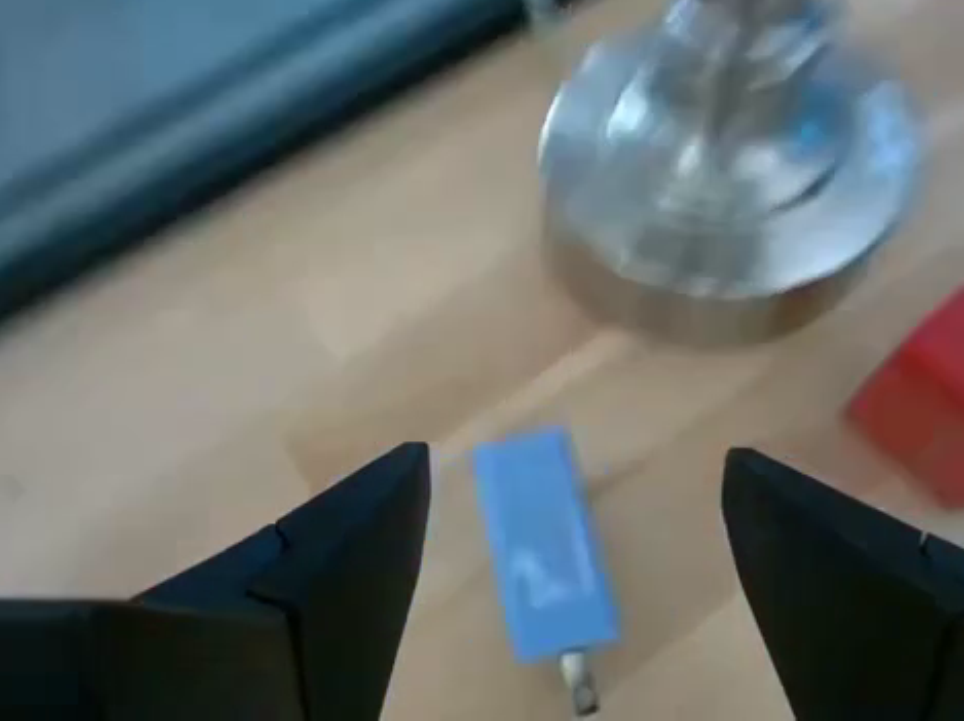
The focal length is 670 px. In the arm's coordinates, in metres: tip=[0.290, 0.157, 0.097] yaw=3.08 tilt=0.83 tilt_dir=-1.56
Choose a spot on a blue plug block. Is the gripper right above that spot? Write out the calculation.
Blue plug block: at (553, 588)
Going straight down, the gripper lands at: (574, 549)
Error right in the image ≈ -0.005 m
Error up in the image ≈ -0.009 m
Image right, in the arm's axes = (cos(yaw), sin(yaw)) = (cos(3.08), sin(3.08)) = (-0.998, 0.062)
Image up, in the arm's axes = (-sin(yaw), cos(yaw)) = (-0.062, -0.998)
Move = error right · image right + error up · image up = -0.005 · (-0.998, 0.062) + (-0.009) · (-0.062, -0.998) = (0.006, 0.009) m
Target = tip + move = (0.290, 0.157) + (0.006, 0.009) = (0.296, 0.166) m
Distance to move = √(0.006² + 0.009²) = 0.011 m
Lined up (within 0.02 m)? 0.011 < 0.02, so yes
